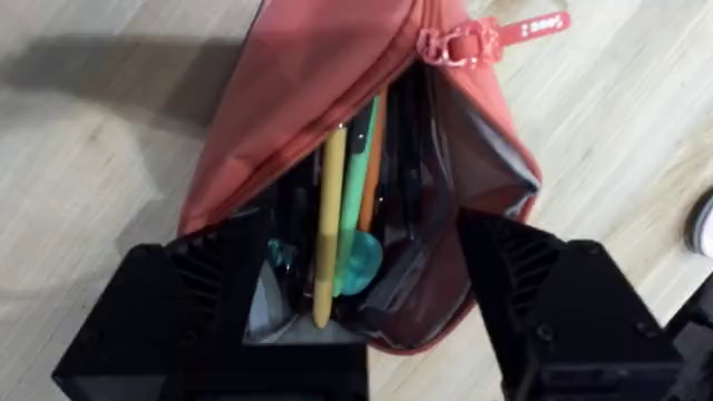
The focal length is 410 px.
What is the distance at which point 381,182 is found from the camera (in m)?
0.230

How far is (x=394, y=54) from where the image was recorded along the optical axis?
153mm

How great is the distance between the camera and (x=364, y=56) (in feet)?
0.505

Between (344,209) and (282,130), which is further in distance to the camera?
(344,209)

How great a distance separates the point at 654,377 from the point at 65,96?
0.247 m

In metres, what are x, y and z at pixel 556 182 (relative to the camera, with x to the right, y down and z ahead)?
(0.150, -0.010, 0.314)

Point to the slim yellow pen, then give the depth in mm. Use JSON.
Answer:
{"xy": [331, 224], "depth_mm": 207}

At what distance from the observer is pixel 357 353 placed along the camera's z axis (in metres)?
0.100

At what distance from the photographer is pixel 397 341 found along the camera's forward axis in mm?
223

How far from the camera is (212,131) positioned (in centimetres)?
17.9

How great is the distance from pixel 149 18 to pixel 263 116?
0.082 meters

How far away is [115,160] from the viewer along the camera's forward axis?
0.675 ft

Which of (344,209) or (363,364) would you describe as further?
(344,209)

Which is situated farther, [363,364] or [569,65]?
[569,65]

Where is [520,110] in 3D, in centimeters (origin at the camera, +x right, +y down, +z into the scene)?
(10.9, -5.8, 28.0)

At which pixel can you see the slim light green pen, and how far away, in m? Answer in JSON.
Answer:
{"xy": [353, 197], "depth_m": 0.212}

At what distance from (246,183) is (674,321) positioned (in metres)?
2.537

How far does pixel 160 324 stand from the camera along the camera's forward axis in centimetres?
10.9

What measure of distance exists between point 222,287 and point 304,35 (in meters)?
0.106
